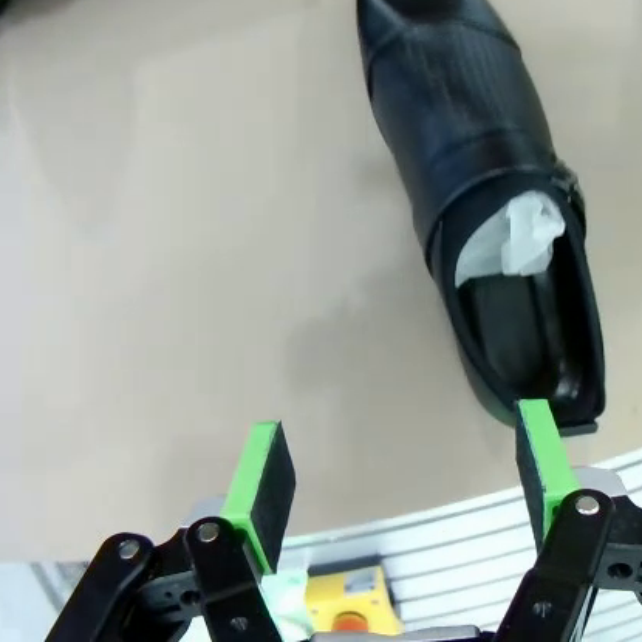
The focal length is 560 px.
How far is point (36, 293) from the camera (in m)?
0.32
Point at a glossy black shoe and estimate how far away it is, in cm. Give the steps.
Location: (457, 107)
Edges: (413, 212), (559, 161)
Apparent size = √((559 − 413)² + (212 − 161)²) = 155 px
True size ≈ 6.9 cm
Distance from the camera = focal length × true size / apparent size = 560 × 6.9 / 155 = 24.9 cm
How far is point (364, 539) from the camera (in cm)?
49.0
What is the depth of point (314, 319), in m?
0.33
